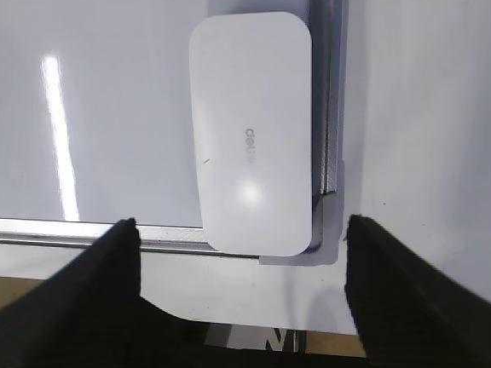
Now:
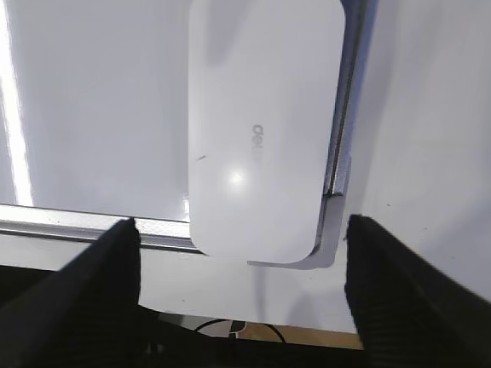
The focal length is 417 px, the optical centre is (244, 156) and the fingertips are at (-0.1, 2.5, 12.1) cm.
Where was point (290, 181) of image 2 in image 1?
[281, 175]
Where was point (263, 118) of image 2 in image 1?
[252, 123]
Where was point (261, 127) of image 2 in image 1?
[252, 130]
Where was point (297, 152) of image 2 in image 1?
[285, 150]
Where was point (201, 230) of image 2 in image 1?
[213, 230]
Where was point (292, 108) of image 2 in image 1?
[276, 112]
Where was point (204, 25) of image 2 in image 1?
[200, 53]
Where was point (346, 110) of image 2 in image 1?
[328, 117]
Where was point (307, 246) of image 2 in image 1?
[304, 237]
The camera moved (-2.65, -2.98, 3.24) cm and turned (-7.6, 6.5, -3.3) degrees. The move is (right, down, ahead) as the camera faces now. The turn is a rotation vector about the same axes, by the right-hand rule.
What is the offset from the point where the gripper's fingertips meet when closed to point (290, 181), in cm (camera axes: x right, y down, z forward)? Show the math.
Same point in image 1: (281, 175)
Lens distortion: small
Corrected for the turn = (281, 175) rotated by (7.6, -6.5, 3.3) degrees = (234, 120)
Disparity in y = 120 − 181 = -61 px
Pixels from centre = 120 − 156 = -36 px
Depth = (focal length × move down − pixels from centre × move ahead) ÷ disparity = (417 × (-2.98) − (-36) × 3.24) ÷ (-61) = (-1242.66 − (-116.64)) ÷ (-61) = -1126.02 ÷ (-61) = 18.5 cm
Right of the camera = (x − centre x) × depth ÷ focal length = (290 − 244) × 18.5 ÷ 417 = 2.0 cm
Down from the camera = (y − centre y) × depth ÷ focal length = (181 − 156) × 18.5 ÷ 417 = 1.1 cm
From the fingertips = (right, down, depth) − fingertips = (2.0, 1.1, 18.5) − (-0.1, 2.5, 12.1) = (2.1, -1.4, 6.4) cm
Between the fingers? no
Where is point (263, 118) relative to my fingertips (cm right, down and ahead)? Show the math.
Same point in image 1: (252, 123)
Lens distortion: small
Corrected for the turn = (252, 123) rotated by (7.6, -6.5, 3.3) degrees = (208, 65)
Disparity in x = 208 − 263 = -55 px
Pixels from centre = 208 − 244 = -36 px
Depth = (focal length × move right − pixels from centre × move ahead) ÷ disparity = (417 × (-2.65) − (-36) × 3.24) ÷ (-55) = (-1105.05 − (-116.64)) ÷ (-55) = -988.41 ÷ (-55) = 18.0 cm
Right of the camera = (x − centre x) × depth ÷ focal length = (263 − 244) × 18.0 ÷ 417 = 0.8 cm
Down from the camera = (y − centre y) × depth ÷ focal length = (118 − 156) × 18.0 ÷ 417 = -1.6 cm
From the fingertips = (right, down, depth) − fingertips = (0.8, -1.6, 18.0) − (-0.1, 2.5, 12.1) = (0.9, -4.1, 5.9) cm
Between the fingers? no
